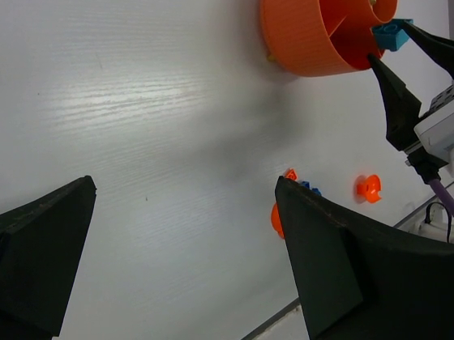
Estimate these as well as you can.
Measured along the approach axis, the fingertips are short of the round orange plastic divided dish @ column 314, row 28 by 20.7 centimeters.
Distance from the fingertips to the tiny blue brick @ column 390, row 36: 29.8 centimeters.
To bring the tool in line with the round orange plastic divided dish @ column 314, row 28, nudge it right.
